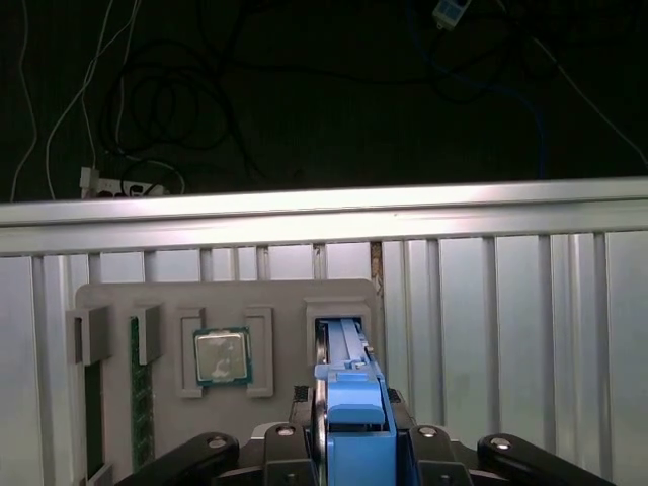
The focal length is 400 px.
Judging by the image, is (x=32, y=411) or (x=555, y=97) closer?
(x=32, y=411)

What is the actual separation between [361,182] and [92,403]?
922mm

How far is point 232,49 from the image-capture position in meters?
1.09

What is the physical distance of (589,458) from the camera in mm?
285

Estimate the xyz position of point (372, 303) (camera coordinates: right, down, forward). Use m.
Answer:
(0.033, 0.038, 0.277)

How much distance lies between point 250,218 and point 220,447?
0.647 feet

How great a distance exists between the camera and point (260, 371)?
266 millimetres

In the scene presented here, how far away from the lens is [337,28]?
1086mm

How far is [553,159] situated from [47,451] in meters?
1.24

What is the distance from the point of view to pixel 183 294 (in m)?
0.27

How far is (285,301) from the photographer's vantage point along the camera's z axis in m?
0.27

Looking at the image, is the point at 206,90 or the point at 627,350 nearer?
the point at 627,350

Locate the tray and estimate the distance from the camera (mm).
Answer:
(201, 298), 273 mm

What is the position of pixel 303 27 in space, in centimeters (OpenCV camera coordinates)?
(-5.6, -60.2, 108.5)

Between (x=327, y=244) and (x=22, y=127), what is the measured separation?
1.24m

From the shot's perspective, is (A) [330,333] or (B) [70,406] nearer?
(A) [330,333]

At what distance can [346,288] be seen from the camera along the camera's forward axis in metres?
0.27

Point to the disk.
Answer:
(352,397)

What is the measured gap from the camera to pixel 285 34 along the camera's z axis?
42.77 inches
